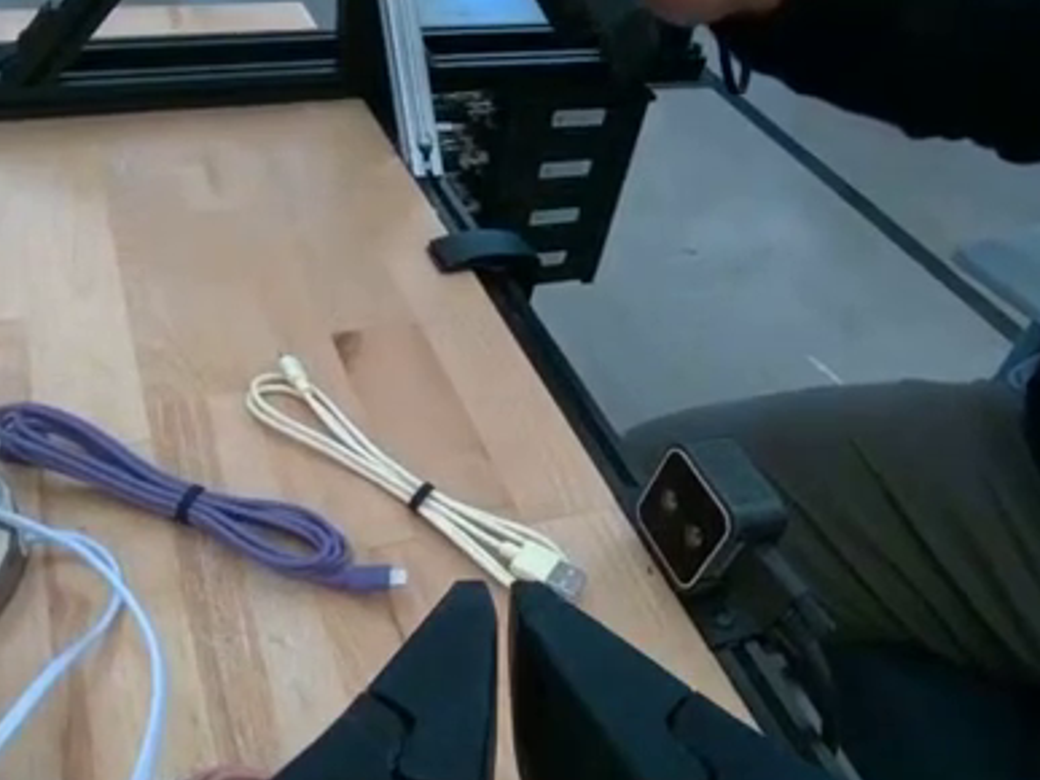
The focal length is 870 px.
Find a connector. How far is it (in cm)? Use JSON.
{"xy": [530, 560], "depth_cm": 33.8}
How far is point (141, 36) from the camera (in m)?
0.60
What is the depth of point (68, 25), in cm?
50.7
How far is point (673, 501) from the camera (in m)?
0.33
